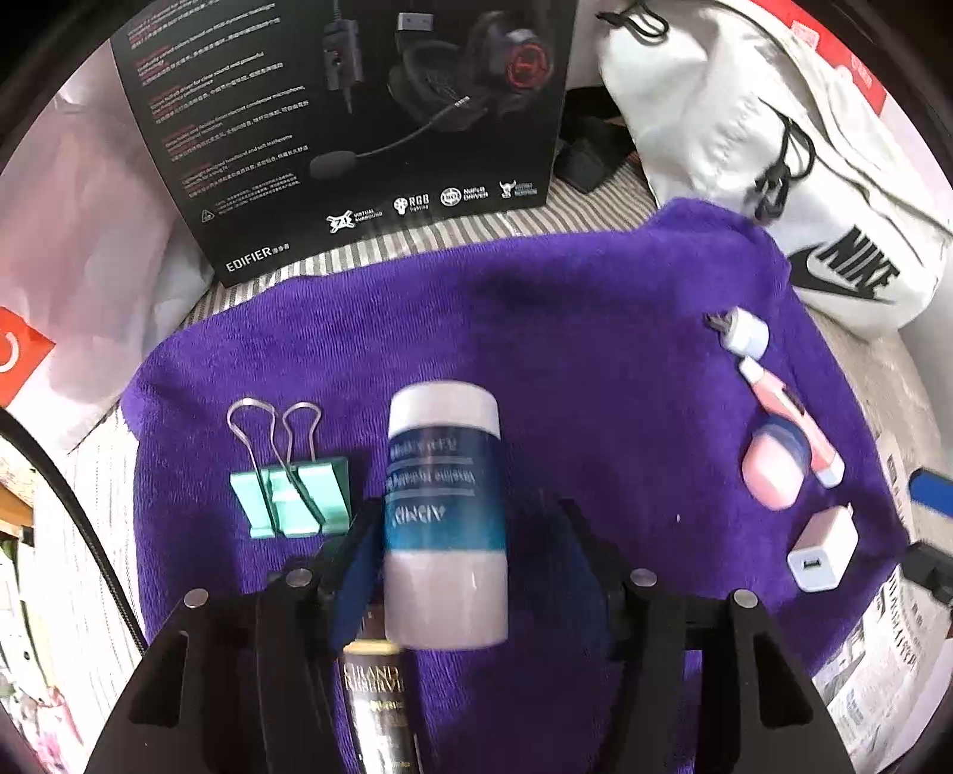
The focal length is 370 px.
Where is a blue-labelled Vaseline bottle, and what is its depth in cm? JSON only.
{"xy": [443, 512], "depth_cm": 9.2}
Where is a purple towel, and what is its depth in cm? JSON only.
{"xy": [536, 309], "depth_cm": 15.5}
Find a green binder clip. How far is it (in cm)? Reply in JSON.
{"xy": [291, 494], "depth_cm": 11.1}
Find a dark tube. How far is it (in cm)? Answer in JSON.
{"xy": [374, 703], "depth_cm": 8.8}
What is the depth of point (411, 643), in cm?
8.0
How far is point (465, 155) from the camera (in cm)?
16.0
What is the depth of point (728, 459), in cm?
13.4
